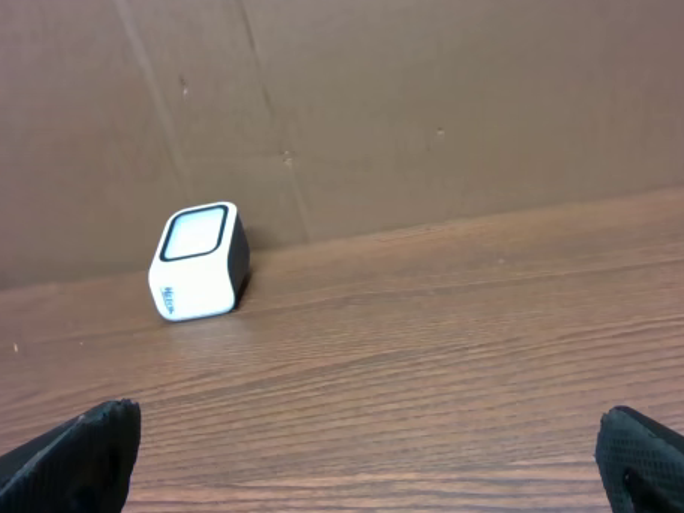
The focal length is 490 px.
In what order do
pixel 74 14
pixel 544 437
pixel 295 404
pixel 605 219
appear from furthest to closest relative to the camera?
1. pixel 74 14
2. pixel 605 219
3. pixel 295 404
4. pixel 544 437

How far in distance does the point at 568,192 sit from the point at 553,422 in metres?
0.364

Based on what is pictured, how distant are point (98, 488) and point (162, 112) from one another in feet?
1.991

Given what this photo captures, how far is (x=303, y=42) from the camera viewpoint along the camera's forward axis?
554mm

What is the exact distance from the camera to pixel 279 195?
0.648 meters

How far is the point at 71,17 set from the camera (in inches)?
22.89

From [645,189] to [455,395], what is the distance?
0.405m

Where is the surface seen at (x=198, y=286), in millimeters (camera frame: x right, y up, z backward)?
(-153, -32, -531)

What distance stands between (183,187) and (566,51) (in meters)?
0.501

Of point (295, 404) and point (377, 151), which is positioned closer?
point (295, 404)

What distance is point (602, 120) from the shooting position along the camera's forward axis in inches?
21.30

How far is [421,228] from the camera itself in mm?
624

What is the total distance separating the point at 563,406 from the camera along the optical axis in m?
0.318

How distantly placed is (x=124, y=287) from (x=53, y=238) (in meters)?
0.165

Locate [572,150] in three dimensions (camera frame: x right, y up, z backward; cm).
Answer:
(27.5, 12.7, -56.2)

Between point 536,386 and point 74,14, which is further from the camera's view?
point 74,14

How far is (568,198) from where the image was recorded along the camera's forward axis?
589 millimetres

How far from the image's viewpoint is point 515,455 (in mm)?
294

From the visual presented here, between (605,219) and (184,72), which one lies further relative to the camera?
(184,72)

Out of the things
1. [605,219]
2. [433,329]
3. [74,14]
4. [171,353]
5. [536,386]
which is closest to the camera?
[536,386]

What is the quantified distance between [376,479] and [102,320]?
43.0 centimetres

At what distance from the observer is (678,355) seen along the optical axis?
33.2 centimetres

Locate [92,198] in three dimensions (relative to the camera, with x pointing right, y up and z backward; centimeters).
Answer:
(-34.9, 8.2, -69.5)
